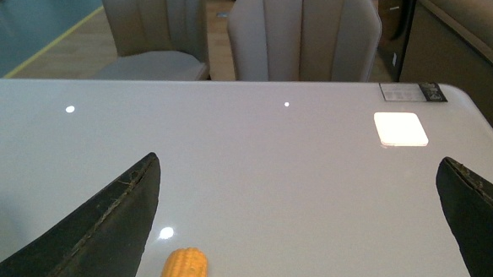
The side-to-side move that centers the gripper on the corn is 105 millimetres left.
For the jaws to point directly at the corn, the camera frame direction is down.
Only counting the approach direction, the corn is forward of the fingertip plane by 145 millimetres.
